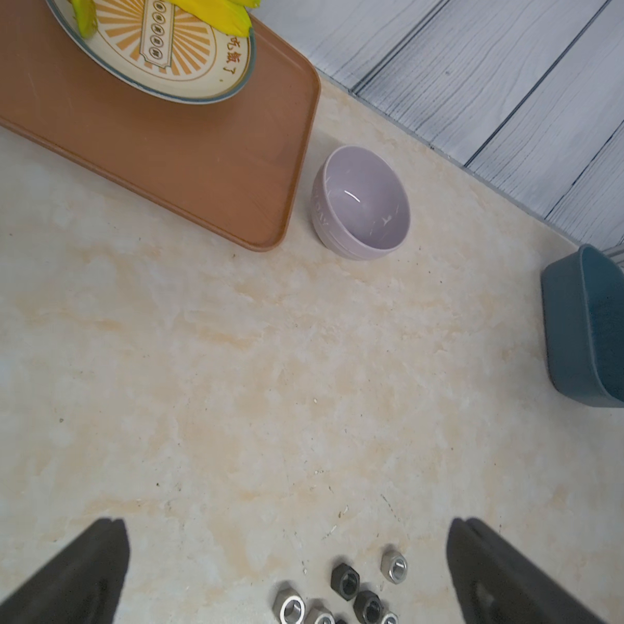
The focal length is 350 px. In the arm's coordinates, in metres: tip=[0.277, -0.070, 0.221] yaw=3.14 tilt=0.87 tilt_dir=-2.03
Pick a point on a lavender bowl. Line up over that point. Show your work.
Lavender bowl: at (362, 208)
Where the gripper would land: (153, 470)
Gap right in the picture: about 0.202 m
Gap up in the picture: about 0.261 m
Picture right, in the arm's axes = (cos(yaw), sin(yaw)) = (cos(3.14), sin(3.14)) = (-1.000, 0.002)
Picture up, in the arm's axes = (-sin(yaw), cos(yaw)) = (-0.002, -1.000)
Move = gap right * picture right + gap up * picture up = 0.202 * (-1.000, 0.002) + 0.261 * (-0.002, -1.000) = (-0.203, -0.261) m
New position = tip + move = (0.277, -0.070) + (-0.203, -0.261) = (0.074, -0.331) m
Distance to move = sqrt((-0.203)^2 + (-0.261)^2) = 0.331 m
Already lined up (within 0.02 m)? 0.331 >= 0.02, so no
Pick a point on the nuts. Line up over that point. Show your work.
Nuts: at (345, 577)
Where the gripper would land: (153, 470)
Gap right in the picture: about 0.178 m
Gap up in the picture: about -0.093 m
Picture right, in the arm's axes = (cos(yaw), sin(yaw)) = (cos(3.14), sin(3.14)) = (-1.000, 0.002)
Picture up, in the arm's axes = (-sin(yaw), cos(yaw)) = (-0.002, -1.000)
Move = gap right * picture right + gap up * picture up = 0.178 * (-1.000, 0.002) + (-0.093) * (-0.002, -1.000) = (-0.178, 0.093) m
New position = tip + move = (0.277, -0.070) + (-0.178, 0.093) = (0.099, 0.023) m
Distance to move = sqrt((-0.178)^2 + 0.093^2) = 0.201 m
Already lined up (within 0.02 m)? 0.201 >= 0.02, so no
